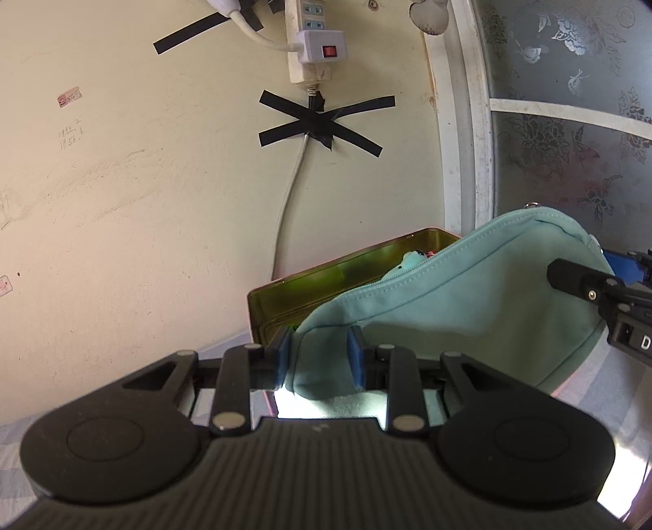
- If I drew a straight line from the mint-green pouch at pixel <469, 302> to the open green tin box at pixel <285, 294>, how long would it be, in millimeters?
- 286 mm
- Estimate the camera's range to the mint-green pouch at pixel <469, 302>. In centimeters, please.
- 16.5 cm
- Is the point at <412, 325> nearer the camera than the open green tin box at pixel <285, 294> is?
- yes
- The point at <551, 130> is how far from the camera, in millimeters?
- 345 mm
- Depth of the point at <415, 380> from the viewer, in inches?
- 3.1 in
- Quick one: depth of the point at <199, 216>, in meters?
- 0.361 m
